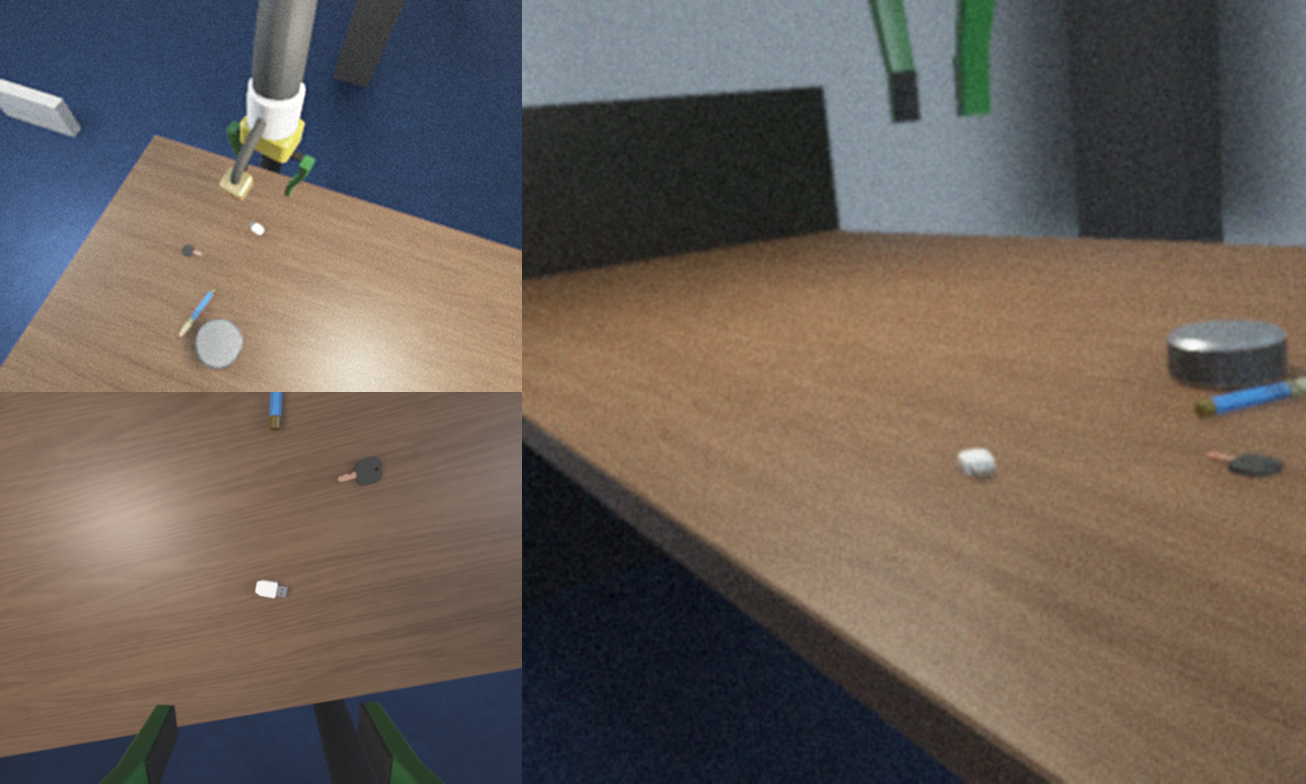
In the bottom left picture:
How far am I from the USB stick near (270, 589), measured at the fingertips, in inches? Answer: Roughly 7.7 in.
